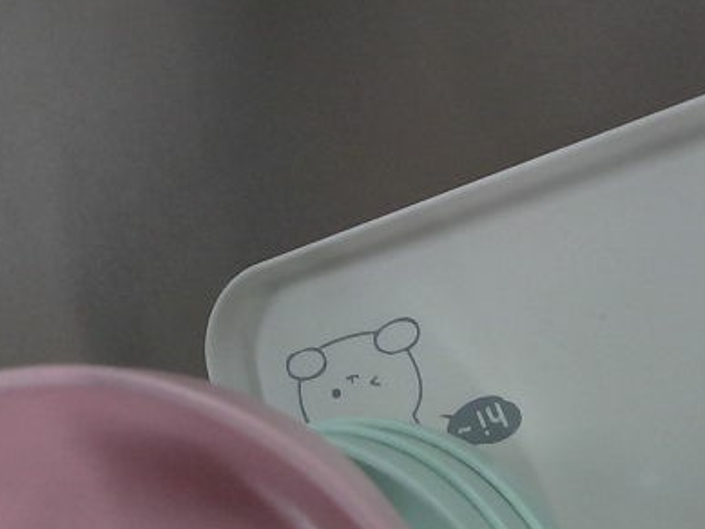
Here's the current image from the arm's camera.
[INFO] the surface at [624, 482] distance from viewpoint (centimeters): 26.8
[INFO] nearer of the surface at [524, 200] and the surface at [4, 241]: surface at [524, 200]
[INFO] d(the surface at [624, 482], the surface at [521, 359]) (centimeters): 5.2
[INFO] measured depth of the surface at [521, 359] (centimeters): 28.6
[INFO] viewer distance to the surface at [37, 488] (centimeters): 20.4
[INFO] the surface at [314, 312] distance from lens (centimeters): 32.7
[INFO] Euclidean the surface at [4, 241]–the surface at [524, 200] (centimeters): 26.3
